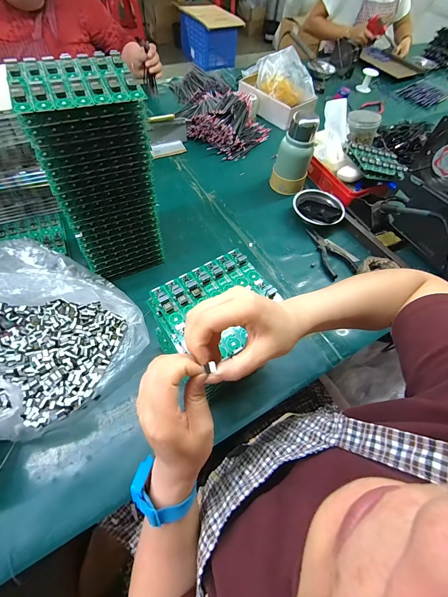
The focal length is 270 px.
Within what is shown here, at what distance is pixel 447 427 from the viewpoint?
0.194 m

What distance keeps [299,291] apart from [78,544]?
87.5cm

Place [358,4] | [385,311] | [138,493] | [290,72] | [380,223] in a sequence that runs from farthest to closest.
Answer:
[358,4] → [290,72] → [380,223] → [385,311] → [138,493]

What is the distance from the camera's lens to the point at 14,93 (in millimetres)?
307

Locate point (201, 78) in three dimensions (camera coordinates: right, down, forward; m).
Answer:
(-0.081, -0.781, 0.951)

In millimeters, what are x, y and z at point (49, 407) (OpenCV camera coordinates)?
(-272, 170, 418)

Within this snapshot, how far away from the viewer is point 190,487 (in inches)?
9.69

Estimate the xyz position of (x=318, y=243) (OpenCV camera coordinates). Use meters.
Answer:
(0.228, -0.132, 0.645)

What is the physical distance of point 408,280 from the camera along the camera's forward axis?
32.1cm

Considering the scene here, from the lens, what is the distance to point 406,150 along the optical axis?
2.700ft

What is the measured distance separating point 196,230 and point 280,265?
21.4 cm

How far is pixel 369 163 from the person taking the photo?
650 mm

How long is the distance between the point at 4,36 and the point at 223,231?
986 millimetres

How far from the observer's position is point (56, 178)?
37.8 cm

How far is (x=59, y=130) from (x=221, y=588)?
498 mm

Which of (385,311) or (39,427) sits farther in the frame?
(39,427)

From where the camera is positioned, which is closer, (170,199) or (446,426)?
(446,426)

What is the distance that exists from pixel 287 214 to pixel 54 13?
1011 millimetres

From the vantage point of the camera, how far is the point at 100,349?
0.471 metres

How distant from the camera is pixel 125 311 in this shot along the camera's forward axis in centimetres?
43.0

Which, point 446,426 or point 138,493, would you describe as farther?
point 138,493

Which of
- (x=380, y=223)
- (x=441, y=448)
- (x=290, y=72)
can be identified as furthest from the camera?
(x=290, y=72)

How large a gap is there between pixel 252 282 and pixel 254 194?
0.436m
